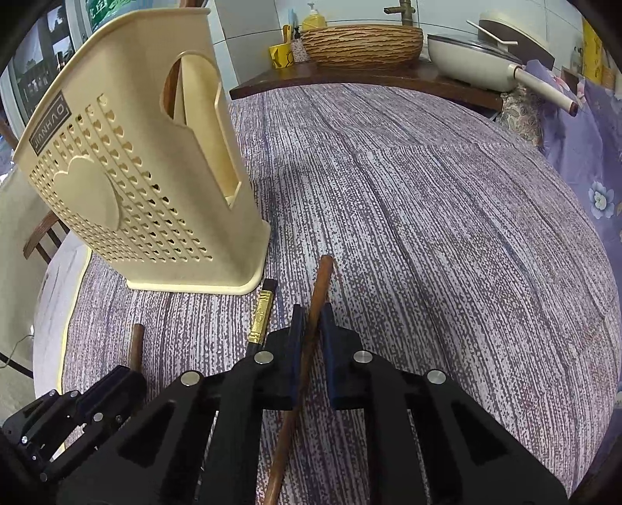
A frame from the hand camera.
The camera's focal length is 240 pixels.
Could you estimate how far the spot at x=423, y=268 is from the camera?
0.135 meters.
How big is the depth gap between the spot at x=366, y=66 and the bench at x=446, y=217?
0.327 meters.
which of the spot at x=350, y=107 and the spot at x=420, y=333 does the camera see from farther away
The spot at x=350, y=107.
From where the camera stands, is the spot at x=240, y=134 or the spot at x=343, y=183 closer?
The spot at x=343, y=183.
